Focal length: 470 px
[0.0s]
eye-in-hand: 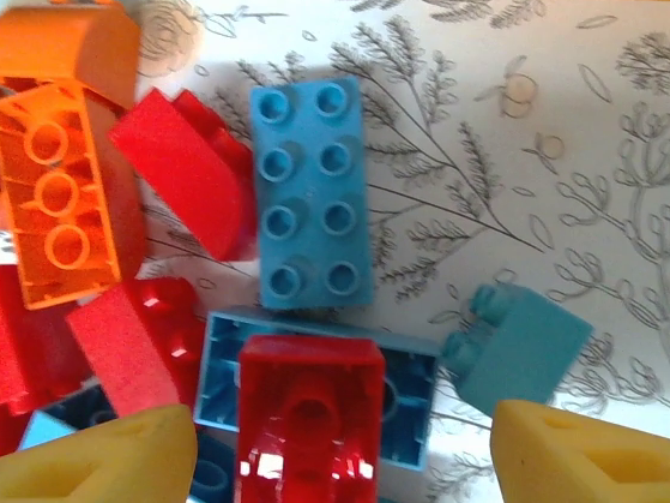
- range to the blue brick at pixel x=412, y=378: 123 millimetres
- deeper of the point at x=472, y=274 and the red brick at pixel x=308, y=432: the point at x=472, y=274
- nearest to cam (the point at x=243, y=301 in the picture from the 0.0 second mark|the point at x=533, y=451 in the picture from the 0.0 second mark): the point at x=533, y=451 in the picture from the 0.0 second mark
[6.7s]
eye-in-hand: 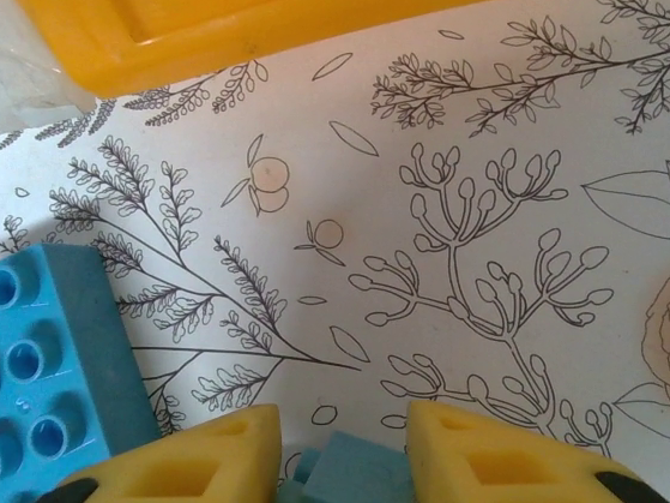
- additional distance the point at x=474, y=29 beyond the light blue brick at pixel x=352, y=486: 25 millimetres
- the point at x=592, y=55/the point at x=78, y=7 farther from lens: the point at x=592, y=55
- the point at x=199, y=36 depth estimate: 81 millimetres
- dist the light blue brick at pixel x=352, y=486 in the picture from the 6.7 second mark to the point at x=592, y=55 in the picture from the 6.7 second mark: 101 millimetres
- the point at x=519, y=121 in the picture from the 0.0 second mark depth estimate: 142 millimetres
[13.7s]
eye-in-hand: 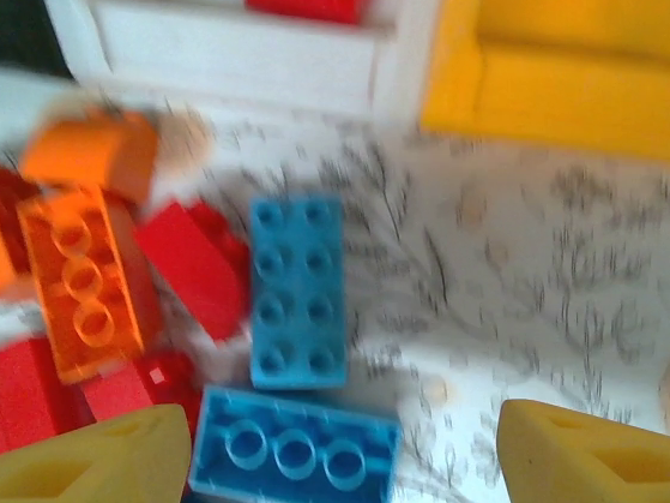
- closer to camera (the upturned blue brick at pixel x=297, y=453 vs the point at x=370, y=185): the upturned blue brick at pixel x=297, y=453
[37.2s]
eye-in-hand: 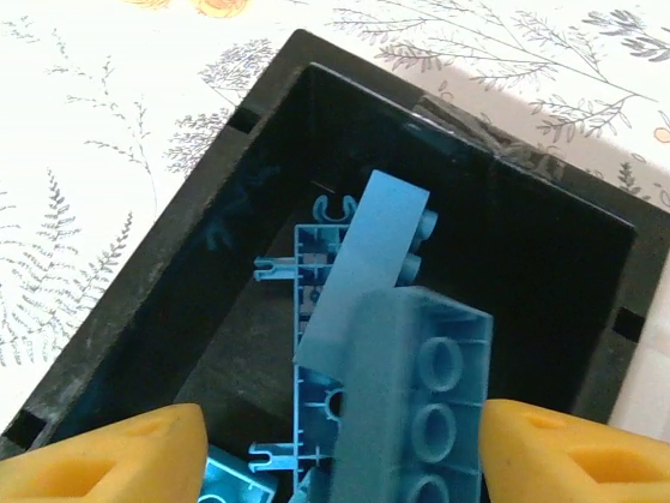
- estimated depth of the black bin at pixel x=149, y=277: 114 millimetres
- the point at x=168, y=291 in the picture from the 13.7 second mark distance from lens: 181 millimetres
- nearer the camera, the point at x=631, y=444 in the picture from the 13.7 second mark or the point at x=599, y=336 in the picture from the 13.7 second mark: the point at x=631, y=444 in the picture from the 13.7 second mark
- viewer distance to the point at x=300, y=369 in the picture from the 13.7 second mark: 152 millimetres
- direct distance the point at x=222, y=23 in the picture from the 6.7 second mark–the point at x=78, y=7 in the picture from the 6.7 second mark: 23 millimetres
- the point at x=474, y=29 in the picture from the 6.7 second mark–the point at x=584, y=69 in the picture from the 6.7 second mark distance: 26 millimetres
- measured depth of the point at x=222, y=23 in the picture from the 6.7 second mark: 80 millimetres
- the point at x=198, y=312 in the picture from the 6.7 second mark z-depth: 114 millimetres
